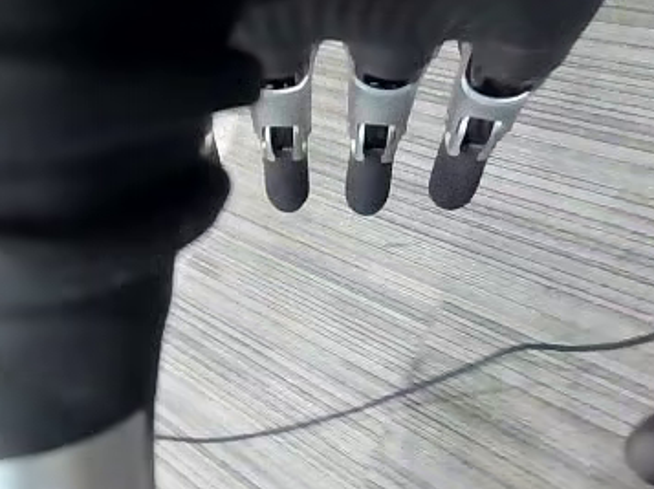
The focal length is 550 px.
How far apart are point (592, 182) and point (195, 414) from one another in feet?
1.749

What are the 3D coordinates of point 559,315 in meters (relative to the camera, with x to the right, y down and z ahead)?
(0.227, 0.072, 0.557)

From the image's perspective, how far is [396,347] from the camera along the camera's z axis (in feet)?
2.011

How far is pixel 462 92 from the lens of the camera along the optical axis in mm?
138

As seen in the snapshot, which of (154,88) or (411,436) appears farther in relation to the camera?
(411,436)

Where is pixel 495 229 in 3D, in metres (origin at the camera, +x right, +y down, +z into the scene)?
(0.174, -0.013, 0.597)

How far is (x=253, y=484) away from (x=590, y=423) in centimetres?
37.8

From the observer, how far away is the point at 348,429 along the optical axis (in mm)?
613

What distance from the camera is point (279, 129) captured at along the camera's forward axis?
160 mm

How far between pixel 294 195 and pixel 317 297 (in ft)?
1.588

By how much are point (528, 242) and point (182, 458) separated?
0.502 metres

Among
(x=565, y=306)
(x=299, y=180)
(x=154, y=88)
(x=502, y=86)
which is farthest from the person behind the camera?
(x=565, y=306)

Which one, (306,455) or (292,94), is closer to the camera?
(292,94)

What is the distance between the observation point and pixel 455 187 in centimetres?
17.2

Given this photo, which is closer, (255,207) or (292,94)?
(292,94)

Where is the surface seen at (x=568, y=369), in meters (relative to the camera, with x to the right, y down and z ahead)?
(0.232, 0.122, 0.544)

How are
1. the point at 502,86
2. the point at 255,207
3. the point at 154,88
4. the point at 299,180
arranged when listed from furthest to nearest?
the point at 255,207 > the point at 299,180 > the point at 502,86 > the point at 154,88

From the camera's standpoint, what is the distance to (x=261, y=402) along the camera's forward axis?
66.7cm

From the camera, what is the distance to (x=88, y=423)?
2.45 inches

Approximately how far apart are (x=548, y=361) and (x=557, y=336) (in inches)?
1.05

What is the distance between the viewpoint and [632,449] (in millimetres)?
503

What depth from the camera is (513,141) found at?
0.604 meters

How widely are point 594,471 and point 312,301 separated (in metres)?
0.338
